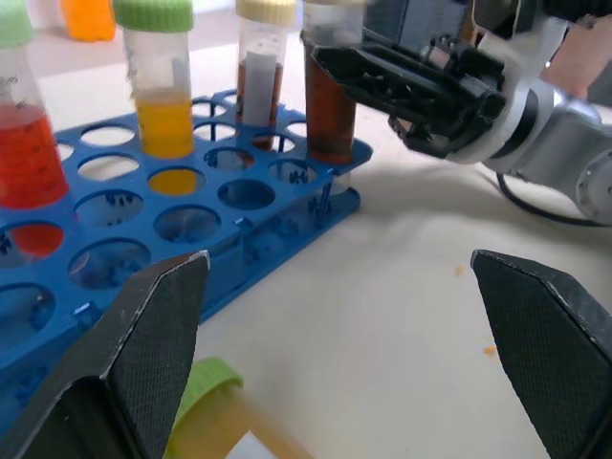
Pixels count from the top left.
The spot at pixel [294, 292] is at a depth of 20 centimetres.
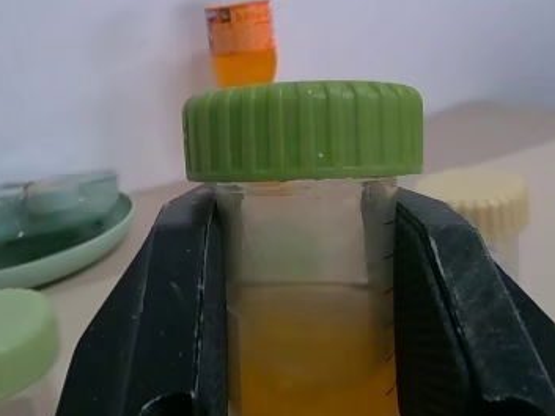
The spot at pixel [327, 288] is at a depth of 8 centimetres.
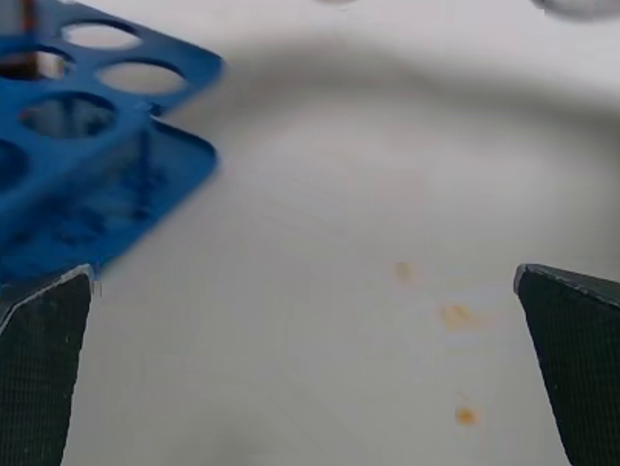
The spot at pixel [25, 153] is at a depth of 15 centimetres.
